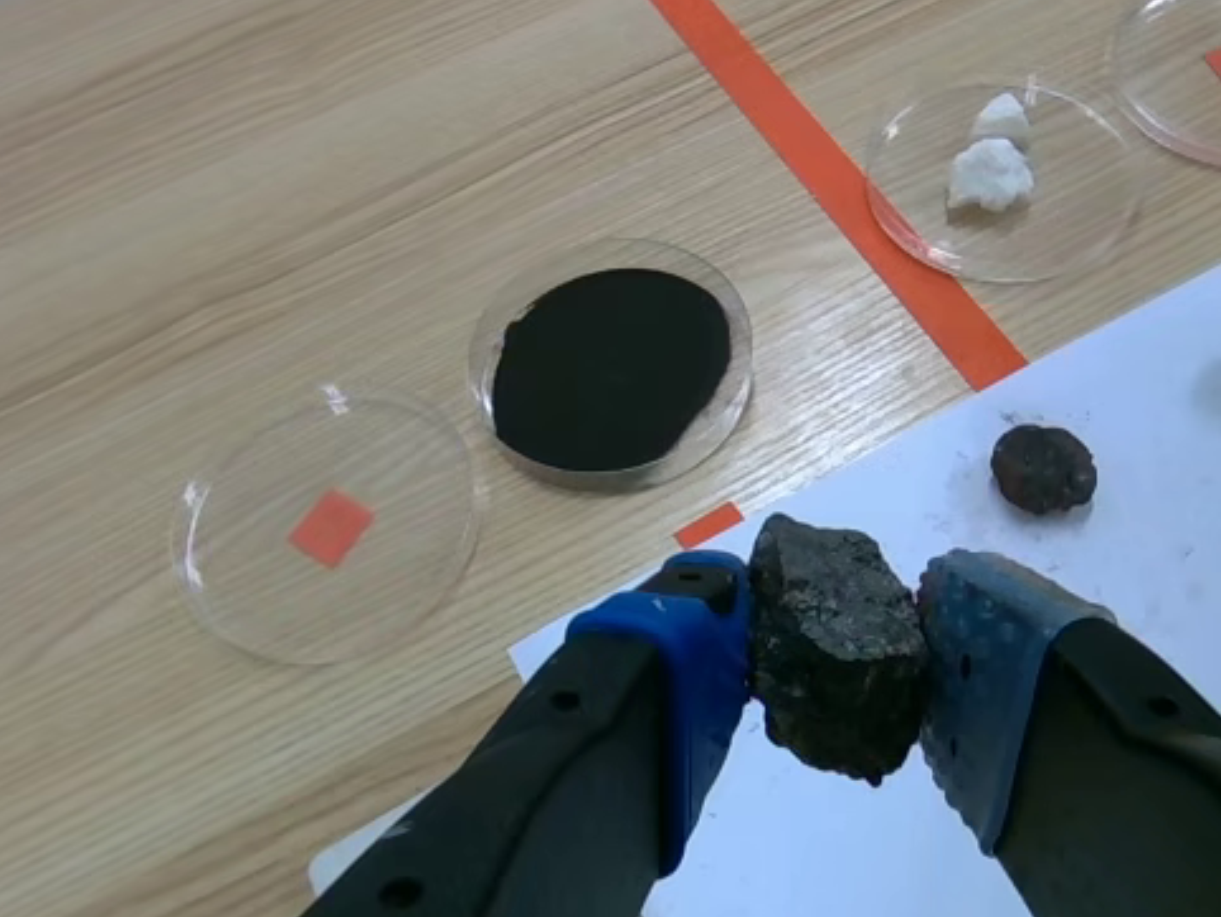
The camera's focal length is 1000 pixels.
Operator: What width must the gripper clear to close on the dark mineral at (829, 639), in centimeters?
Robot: 2.4 cm
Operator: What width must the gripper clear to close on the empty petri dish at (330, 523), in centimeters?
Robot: 9.4 cm
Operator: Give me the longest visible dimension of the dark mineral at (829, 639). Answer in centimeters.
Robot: 3.6 cm
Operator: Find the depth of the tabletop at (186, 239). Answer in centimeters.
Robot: 36.6 cm
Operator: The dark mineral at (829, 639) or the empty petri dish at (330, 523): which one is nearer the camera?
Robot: the dark mineral
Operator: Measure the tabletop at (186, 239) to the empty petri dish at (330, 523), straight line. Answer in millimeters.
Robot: 148 mm
